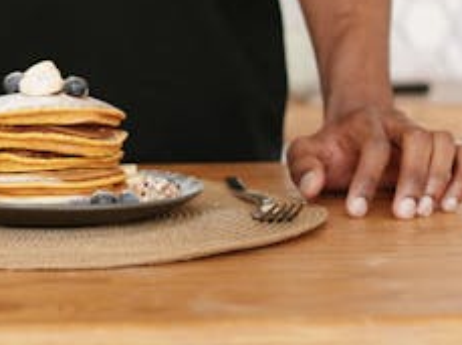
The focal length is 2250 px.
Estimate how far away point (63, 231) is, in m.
1.587
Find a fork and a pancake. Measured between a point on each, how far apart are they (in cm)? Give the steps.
Fork: pixel (267, 202), depth ≈ 166.3 cm
Pancake: pixel (41, 180), depth ≈ 160.3 cm
Gap across the image ≈ 16.8 cm
Depth gap = 166.3 − 160.3 = 6.0 cm
Distance = √(gap across the image² + depth gap²) = √(16.8² + 6.0²) = 17.8 cm
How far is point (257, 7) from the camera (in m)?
2.372
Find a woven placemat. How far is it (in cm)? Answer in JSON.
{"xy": [43, 247], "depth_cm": 152.1}
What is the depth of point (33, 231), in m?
1.592
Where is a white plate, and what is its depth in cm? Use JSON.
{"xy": [45, 212], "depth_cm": 156.2}
